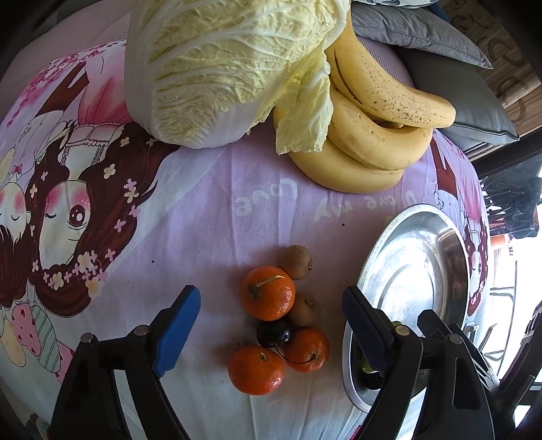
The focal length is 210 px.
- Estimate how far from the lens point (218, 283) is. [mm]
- approximately 145 millimeters
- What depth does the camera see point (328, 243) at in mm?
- approximately 173 millimeters
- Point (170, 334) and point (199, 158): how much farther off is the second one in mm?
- approximately 85 millimeters
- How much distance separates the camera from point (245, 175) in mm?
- approximately 161 millimeters
